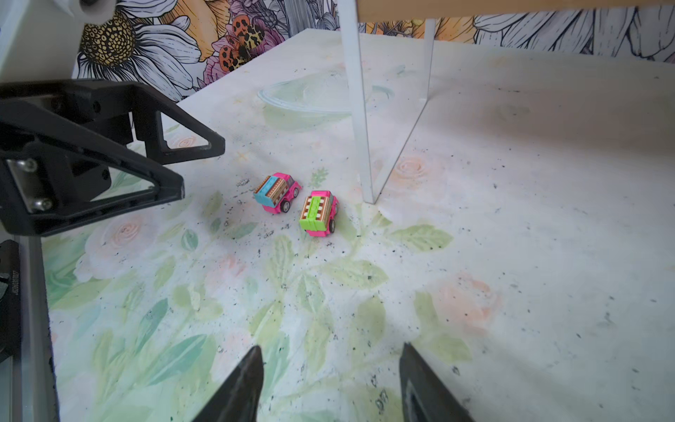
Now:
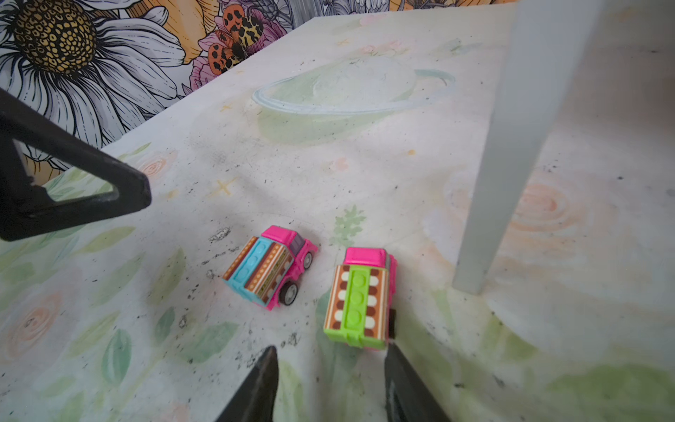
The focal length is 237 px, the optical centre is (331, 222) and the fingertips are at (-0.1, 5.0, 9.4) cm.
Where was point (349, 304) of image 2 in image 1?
[310, 210]
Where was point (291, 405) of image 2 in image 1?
[285, 248]
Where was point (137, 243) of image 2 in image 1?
[187, 188]
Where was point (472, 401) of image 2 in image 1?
[363, 240]
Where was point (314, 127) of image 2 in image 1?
[302, 120]
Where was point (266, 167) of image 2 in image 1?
[270, 144]
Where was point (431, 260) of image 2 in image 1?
[358, 192]
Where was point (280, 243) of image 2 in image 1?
[282, 178]
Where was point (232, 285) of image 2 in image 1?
[259, 194]
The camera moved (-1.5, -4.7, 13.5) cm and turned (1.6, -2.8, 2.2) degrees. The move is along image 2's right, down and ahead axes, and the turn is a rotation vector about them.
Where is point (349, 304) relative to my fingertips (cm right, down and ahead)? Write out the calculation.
Same point in image 1: (310, 210)
Lens distortion: small, but non-square pixels can throw off triangulation
Depth ≈ 9.9 cm
Right of the camera ≈ 0.8 cm
Down from the camera ≈ 3.2 cm
From the fingertips = (right, down, depth) - fingertips = (0.8, 3.2, 9.9) - (-0.1, 5.0, 9.4) = (0.9, -1.8, 0.5) cm
Is that point where the fingertips would close? maybe
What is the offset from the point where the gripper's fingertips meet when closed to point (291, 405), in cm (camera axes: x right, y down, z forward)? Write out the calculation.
Same point in image 1: (285, 248)
Lens distortion: small
Corrected for the turn = (285, 248) rotated by (-1.6, 2.8, -2.2) degrees = (298, 256)
Shift in y = 256 - 405 = -149 px
Pixels from centre = 256 - 222 = 34 px
Depth = (focal length × move down - pixels from centre × move ahead) / shift = (237 × (-4.7) - 34 × 13.5) / (-149) = (-1113.9 - 459) / (-149) = -1572.9 / (-149) = 10.6 cm
Right of the camera ≈ -1.8 cm
Down from the camera ≈ 7.7 cm
From the fingertips = (right, down, depth) - fingertips = (-1.8, 7.7, 10.6) - (-0.1, 5.0, 9.4) = (-1.7, 2.7, 1.2) cm
Is that point where the fingertips would close? no
